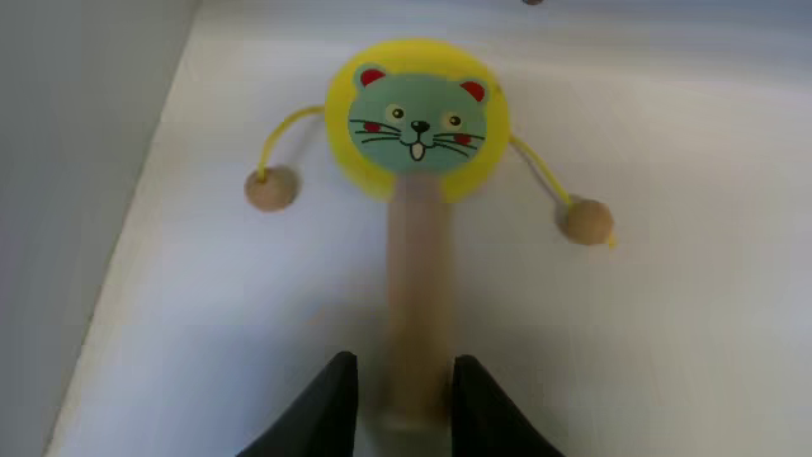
What's the left-right separation from the fingertips to the yellow lion rattle seen at [416, 114]?
0.002 metres right

What is the remaining forward travel for the fingers to reach the yellow lion rattle seen at [416, 114]?
[A] 0.061 metres [B] 0.038 metres [C] 0.024 metres [D] 0.098 metres
C

